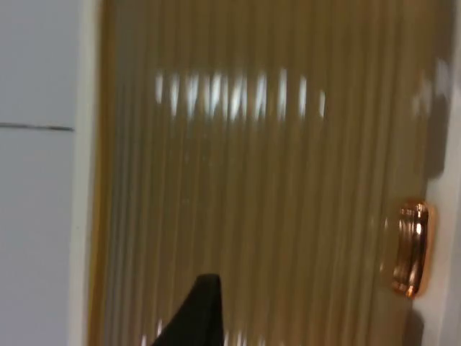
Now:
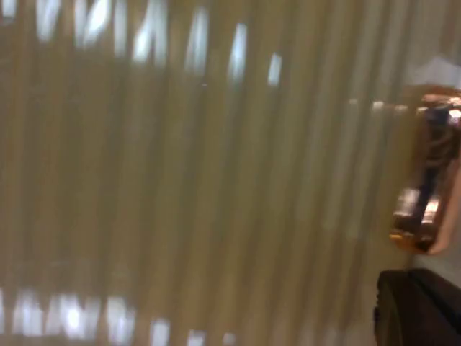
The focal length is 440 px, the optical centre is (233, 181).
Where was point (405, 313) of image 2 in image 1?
on the gripper
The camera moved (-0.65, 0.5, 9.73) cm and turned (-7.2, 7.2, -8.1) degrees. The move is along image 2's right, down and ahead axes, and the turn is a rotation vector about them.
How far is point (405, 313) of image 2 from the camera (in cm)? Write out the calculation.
Same point in image 1: it moves with the camera, so can't triangulate
Depth ≈ 9.4 cm
